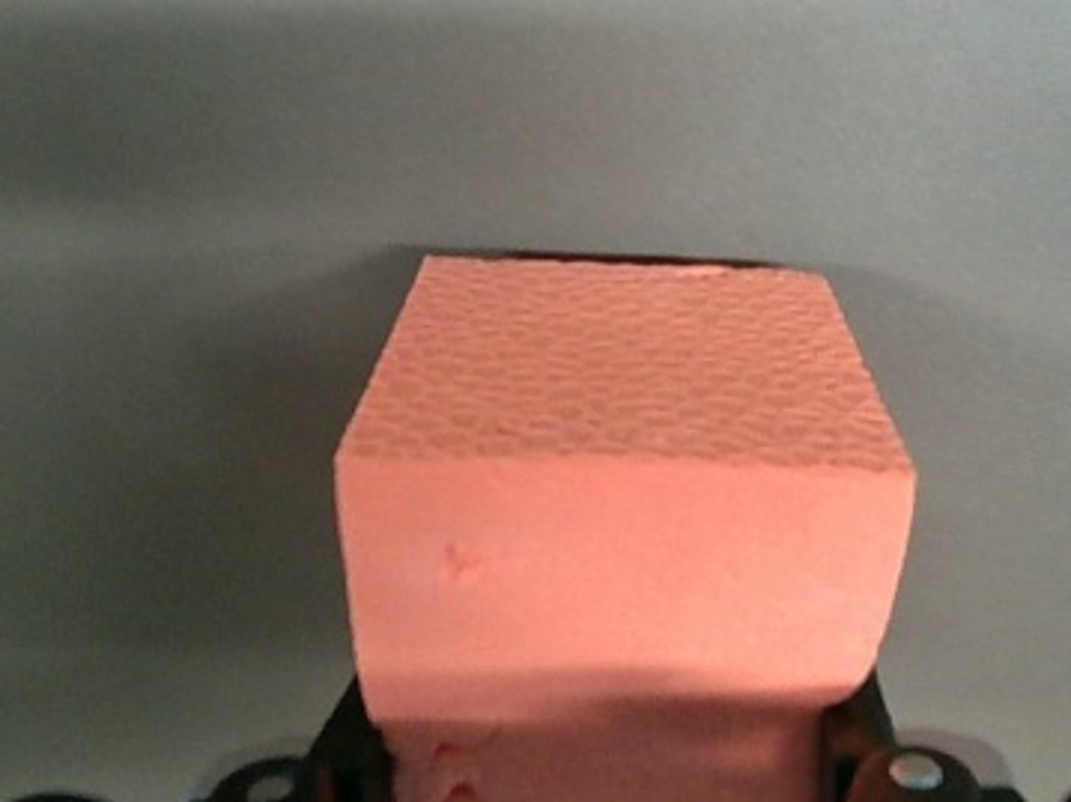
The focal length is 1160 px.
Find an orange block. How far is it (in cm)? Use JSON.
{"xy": [622, 478], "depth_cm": 11.3}
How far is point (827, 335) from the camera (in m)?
0.15
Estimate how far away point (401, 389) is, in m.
0.12
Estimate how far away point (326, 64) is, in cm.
17.5
